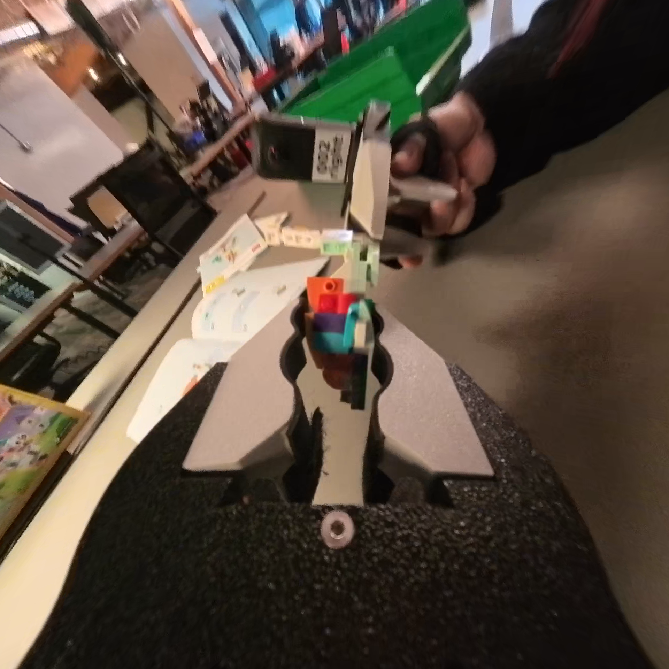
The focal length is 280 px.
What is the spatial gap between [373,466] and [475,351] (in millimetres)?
91

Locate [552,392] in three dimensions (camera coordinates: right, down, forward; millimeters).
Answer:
(108, 29, 139)

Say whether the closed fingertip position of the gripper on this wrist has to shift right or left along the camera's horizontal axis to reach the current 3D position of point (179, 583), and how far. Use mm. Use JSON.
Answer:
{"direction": "left", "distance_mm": 24}

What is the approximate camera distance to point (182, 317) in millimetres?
428

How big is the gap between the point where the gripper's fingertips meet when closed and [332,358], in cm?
4.4

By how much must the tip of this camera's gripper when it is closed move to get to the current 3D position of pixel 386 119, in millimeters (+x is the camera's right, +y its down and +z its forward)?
(31, -113, 15)

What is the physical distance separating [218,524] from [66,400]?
308.5cm

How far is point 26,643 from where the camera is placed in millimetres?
209

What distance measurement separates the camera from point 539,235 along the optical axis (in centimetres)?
19.8

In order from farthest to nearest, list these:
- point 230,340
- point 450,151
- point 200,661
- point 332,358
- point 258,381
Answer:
point 230,340, point 450,151, point 332,358, point 258,381, point 200,661

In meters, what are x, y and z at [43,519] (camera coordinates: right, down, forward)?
(-0.305, 0.194, 0.295)

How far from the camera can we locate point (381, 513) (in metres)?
0.05

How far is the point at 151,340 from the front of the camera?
1.420 feet

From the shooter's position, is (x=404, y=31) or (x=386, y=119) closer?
(x=386, y=119)

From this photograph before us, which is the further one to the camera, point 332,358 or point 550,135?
point 550,135

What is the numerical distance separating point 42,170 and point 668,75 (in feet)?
25.20

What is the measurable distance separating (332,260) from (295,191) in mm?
285

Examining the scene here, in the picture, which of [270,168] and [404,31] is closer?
[270,168]

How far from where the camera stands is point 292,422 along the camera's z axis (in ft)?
0.24

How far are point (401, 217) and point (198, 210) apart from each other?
2249 millimetres

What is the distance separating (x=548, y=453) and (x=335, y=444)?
112 mm

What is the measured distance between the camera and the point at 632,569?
97 mm

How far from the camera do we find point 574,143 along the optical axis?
0.23m

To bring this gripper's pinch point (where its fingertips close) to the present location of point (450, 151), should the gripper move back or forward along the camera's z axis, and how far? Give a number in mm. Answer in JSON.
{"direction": "forward", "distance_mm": 44}

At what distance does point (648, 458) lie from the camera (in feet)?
0.36

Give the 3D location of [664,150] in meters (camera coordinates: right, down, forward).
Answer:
(0.221, -0.123, 0.188)

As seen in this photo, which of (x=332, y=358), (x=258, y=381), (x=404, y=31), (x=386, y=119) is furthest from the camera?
(x=404, y=31)
